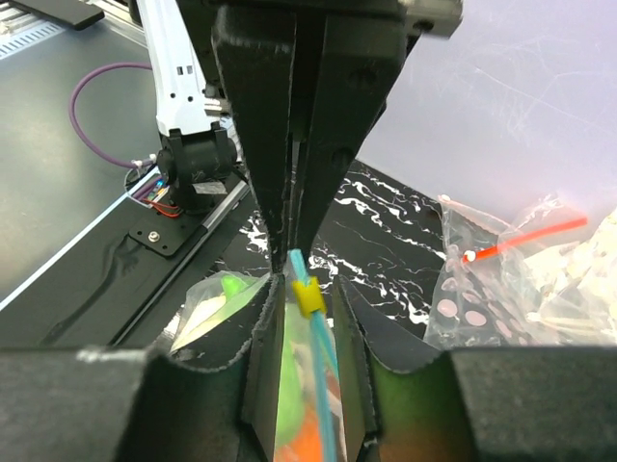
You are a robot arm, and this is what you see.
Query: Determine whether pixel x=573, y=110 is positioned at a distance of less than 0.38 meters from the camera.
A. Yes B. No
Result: B
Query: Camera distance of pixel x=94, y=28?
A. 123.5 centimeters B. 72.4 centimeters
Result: B
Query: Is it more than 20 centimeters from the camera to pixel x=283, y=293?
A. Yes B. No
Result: B
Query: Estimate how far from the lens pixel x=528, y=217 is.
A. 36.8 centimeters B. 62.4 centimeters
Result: B
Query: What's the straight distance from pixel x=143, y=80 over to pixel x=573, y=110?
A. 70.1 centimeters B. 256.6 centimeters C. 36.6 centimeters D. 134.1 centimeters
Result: A
